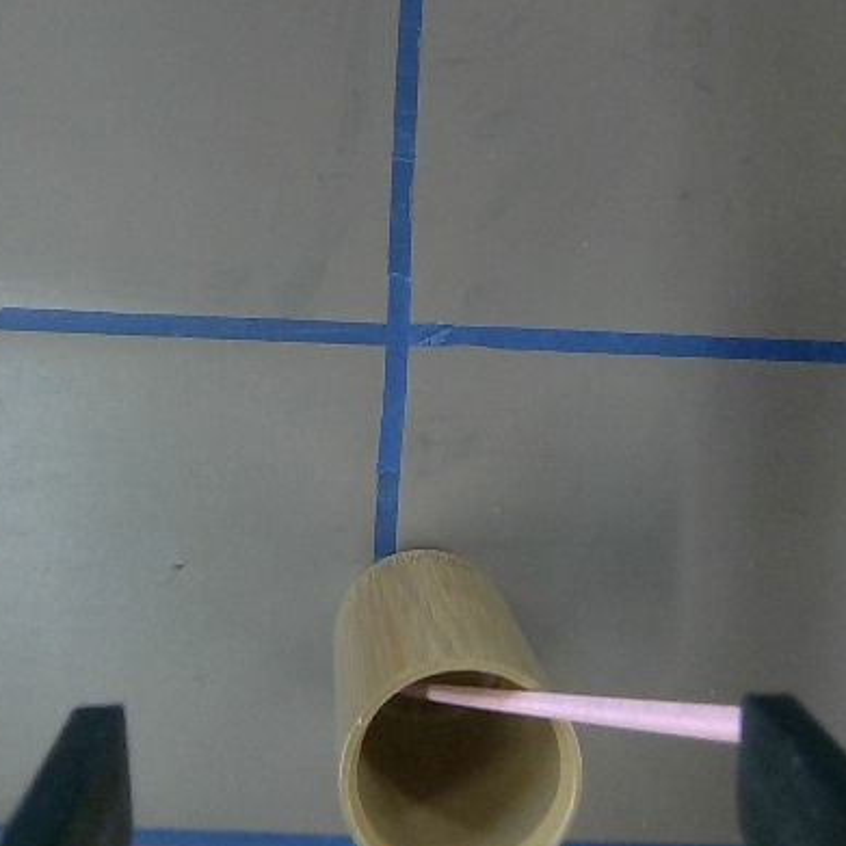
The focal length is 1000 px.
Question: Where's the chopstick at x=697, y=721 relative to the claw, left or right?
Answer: right

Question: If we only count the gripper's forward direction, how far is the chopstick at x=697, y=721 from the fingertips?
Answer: 9.6 centimetres

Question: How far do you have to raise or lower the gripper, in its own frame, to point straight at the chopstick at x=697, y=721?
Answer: down 4.5 centimetres

